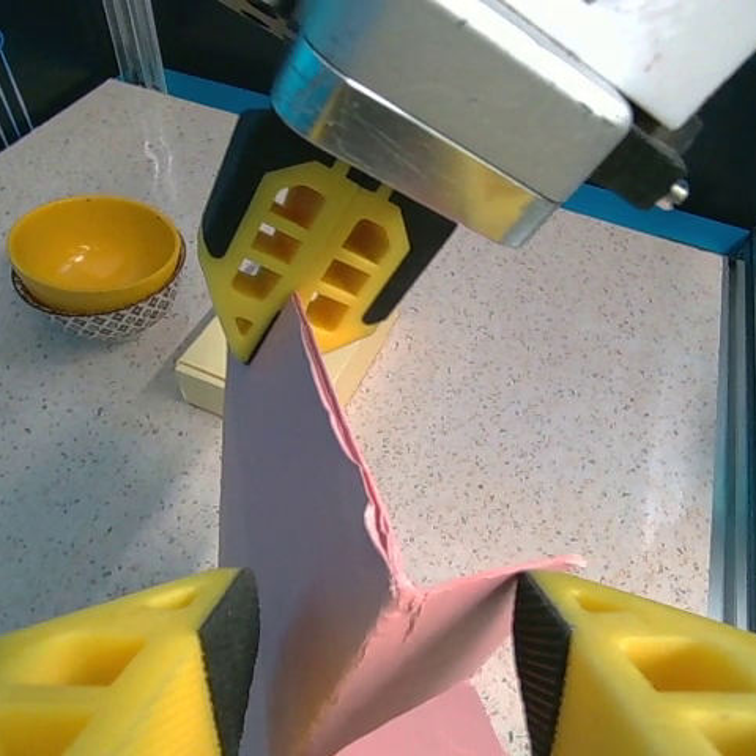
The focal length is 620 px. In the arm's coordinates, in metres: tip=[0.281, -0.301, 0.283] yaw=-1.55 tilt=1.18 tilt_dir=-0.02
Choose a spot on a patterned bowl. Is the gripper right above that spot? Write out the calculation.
Patterned bowl: at (115, 326)
Spot straight below the gripper: (384, 602)
Gap right in the picture ~ -0.170 m
Gap up in the picture ~ 0.265 m
Picture right, in the arm's axes = (cos(yaw), sin(yaw)) = (cos(-1.55), sin(-1.55)) = (0.021, -1.000)
Picture up, in the arm's axes = (-sin(yaw), cos(yaw)) = (1.000, 0.021)
Move = gap right * picture right + gap up * picture up = -0.170 * (0.021, -1.000) + 0.265 * (1.000, 0.021) = (0.261, 0.176) m
Target = tip + move = (0.281, -0.301) + (0.261, 0.176) = (0.542, -0.125) m
Distance to move = sqrt(0.261**2 + 0.176**2) = 0.315 m
Lined up (within 0.02 m)? 0.315 >= 0.02, so no
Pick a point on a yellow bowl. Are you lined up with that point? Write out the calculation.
Yellow bowl: at (87, 255)
Spot straight below the gripper: (384, 602)
Gap right in the picture ~ -0.210 m
Gap up in the picture ~ 0.333 m
Picture right, in the arm's axes = (cos(yaw), sin(yaw)) = (cos(-1.55), sin(-1.55)) = (0.021, -1.000)
Picture up, in the arm's axes = (-sin(yaw), cos(yaw)) = (1.000, 0.021)
Move = gap right * picture right + gap up * picture up = -0.210 * (0.021, -1.000) + 0.333 * (1.000, 0.021) = (0.329, 0.217) m
Target = tip + move = (0.281, -0.301) + (0.329, 0.217) = (0.610, -0.084) m
Distance to move = sqrt(0.329**2 + 0.217**2) = 0.394 m
Lined up (within 0.02 m)? 0.394 >= 0.02, so no
